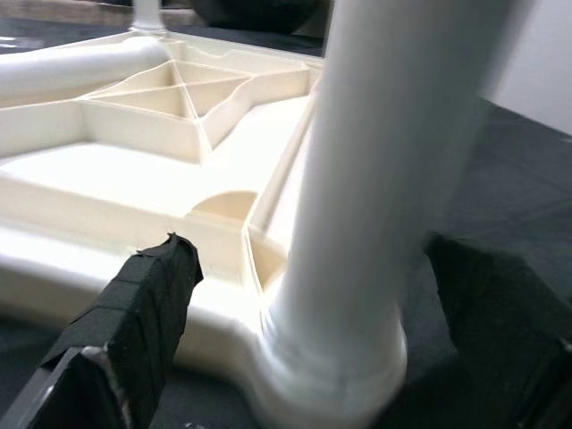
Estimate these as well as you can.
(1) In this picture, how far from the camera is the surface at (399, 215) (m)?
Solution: 0.087 metres
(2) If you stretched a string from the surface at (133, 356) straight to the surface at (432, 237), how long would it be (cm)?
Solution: 7.4 centimetres
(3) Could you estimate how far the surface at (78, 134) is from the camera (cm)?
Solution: 23.8 centimetres
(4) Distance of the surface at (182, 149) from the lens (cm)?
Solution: 25.5 centimetres
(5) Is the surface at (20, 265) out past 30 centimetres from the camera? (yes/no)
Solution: no
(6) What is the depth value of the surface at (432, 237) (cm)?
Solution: 9.5 centimetres
